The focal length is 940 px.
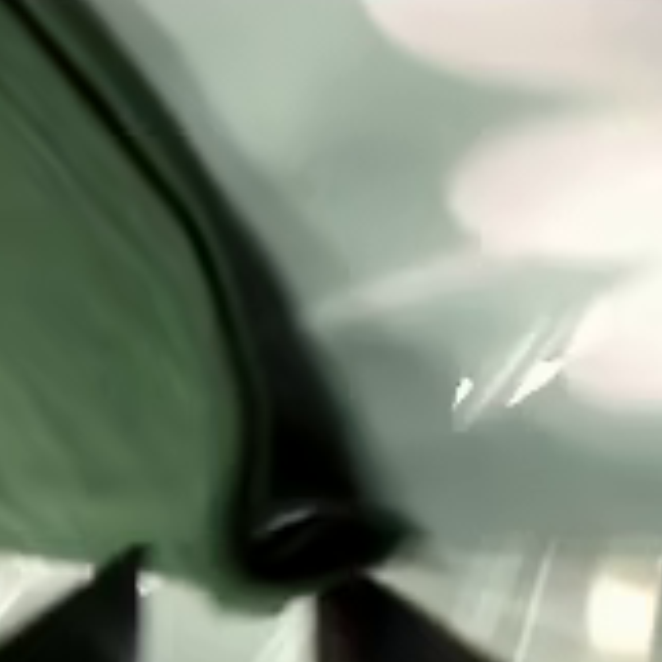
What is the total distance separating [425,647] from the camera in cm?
14.1

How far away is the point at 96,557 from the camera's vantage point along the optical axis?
0.272m

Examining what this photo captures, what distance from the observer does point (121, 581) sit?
16.3cm

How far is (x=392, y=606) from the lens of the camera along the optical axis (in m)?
0.157

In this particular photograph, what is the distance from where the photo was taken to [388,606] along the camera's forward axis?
0.157m

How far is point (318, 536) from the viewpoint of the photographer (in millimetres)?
206

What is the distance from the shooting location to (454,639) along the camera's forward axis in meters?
0.146

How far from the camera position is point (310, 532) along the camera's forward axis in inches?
8.13
